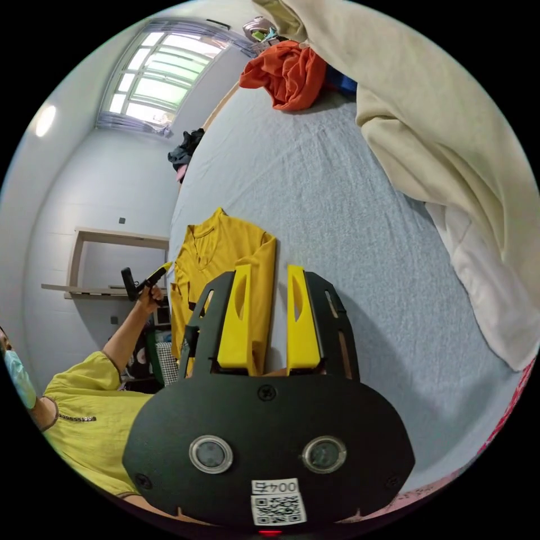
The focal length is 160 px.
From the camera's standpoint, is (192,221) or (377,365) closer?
(377,365)

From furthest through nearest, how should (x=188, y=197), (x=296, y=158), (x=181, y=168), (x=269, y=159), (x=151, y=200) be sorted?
(x=151, y=200)
(x=181, y=168)
(x=188, y=197)
(x=269, y=159)
(x=296, y=158)

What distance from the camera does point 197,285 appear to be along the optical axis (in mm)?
431

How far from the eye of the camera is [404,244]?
119 mm

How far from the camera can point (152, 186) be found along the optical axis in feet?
8.54

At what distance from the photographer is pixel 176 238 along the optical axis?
0.76 m

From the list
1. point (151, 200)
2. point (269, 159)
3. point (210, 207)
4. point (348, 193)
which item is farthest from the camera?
point (151, 200)

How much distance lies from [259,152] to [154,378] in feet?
9.34

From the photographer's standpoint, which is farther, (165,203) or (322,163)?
(165,203)

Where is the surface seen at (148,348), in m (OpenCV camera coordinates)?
(-1.729, 1.055, 1.661)

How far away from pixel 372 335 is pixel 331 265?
91mm

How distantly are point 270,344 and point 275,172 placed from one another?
0.30 metres

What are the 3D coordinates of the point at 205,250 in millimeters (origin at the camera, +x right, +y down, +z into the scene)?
(-182, -64, 408)

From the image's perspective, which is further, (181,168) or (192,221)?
(181,168)

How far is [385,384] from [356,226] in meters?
0.18

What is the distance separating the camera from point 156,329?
6.408 feet

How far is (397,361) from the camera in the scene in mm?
112

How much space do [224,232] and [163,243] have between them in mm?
3368

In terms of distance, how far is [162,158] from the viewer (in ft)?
9.02

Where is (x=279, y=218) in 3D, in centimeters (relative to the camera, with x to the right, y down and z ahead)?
(1.3, -8.7, 23.8)

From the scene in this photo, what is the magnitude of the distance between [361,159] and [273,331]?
0.891 feet

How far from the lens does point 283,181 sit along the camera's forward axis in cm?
23.5

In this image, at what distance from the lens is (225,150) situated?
428 millimetres
